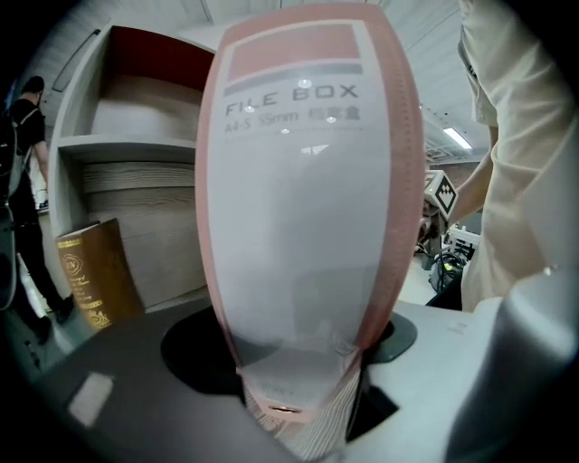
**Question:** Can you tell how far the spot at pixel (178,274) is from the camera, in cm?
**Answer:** About 28.3cm from the camera.

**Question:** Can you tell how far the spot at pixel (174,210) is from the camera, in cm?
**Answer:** About 26.0cm from the camera.

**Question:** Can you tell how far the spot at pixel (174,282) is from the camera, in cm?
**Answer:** About 27.3cm from the camera.

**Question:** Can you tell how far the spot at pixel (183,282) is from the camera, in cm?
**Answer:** About 29.3cm from the camera.

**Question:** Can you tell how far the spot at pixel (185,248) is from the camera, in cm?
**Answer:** About 29.3cm from the camera.

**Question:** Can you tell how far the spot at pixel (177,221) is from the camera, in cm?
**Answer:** About 27.1cm from the camera.

